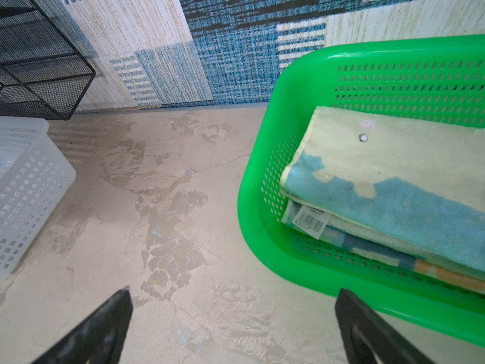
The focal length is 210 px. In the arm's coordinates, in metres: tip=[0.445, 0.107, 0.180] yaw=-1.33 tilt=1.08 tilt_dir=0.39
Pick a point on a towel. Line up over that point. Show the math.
Towel: pixel (425, 187)
Going straight down, the gripper lands at: (271, 323)
Gap right in the image ≈ 0.161 m
Gap up in the image ≈ 0.096 m
Image right, in the arm's axes = (cos(yaw), sin(yaw)) = (cos(-1.33), sin(-1.33)) = (0.238, -0.971)
Image up, in the arm's axes = (-sin(yaw), cos(yaw)) = (0.971, 0.238)
Move = gap right * image right + gap up * image up = 0.161 * (0.238, -0.971) + 0.096 * (0.971, 0.238) = (0.132, -0.133) m
New position = tip + move = (0.445, 0.107) + (0.132, -0.133) = (0.577, -0.026) m
Length of the move = sqrt(0.132^2 + (-0.133)^2) = 0.187 m
Already lined up (within 0.02 m)? 0.187 >= 0.02, so no
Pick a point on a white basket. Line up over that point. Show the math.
White basket: pixel (26, 174)
Going straight down, the gripper lands at: (271, 323)
Gap right in the image ≈ -0.345 m
Gap up in the image ≈ 0.183 m
Image right, in the arm's axes = (cos(yaw), sin(yaw)) = (cos(-1.33), sin(-1.33)) = (0.238, -0.971)
Image up, in the arm's axes = (-sin(yaw), cos(yaw)) = (0.971, 0.238)
Move = gap right * image right + gap up * image up = -0.345 * (0.238, -0.971) + 0.183 * (0.971, 0.238) = (0.096, 0.379) m
New position = tip + move = (0.445, 0.107) + (0.096, 0.379) = (0.541, 0.486) m
Length of the move = sqrt(0.096^2 + 0.379^2) = 0.391 m
Already lined up (within 0.02 m)? 0.391 >= 0.02, so no
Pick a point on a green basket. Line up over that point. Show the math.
Green basket: pixel (465, 81)
Going straight down, the gripper lands at: (271, 323)
Gap right in the image ≈ 0.240 m
Gap up in the image ≈ 0.204 m
Image right, in the arm's axes = (cos(yaw), sin(yaw)) = (cos(-1.33), sin(-1.33)) = (0.238, -0.971)
Image up, in the arm's axes = (-sin(yaw), cos(yaw)) = (0.971, 0.238)
Move = gap right * image right + gap up * image up = 0.240 * (0.238, -0.971) + 0.204 * (0.971, 0.238) = (0.255, -0.184) m
New position = tip + move = (0.445, 0.107) + (0.255, -0.184) = (0.700, -0.077) m
Length of the move = sqrt(0.255^2 + (-0.184)^2) = 0.314 m
Already lined up (within 0.02 m)? 0.314 >= 0.02, so no
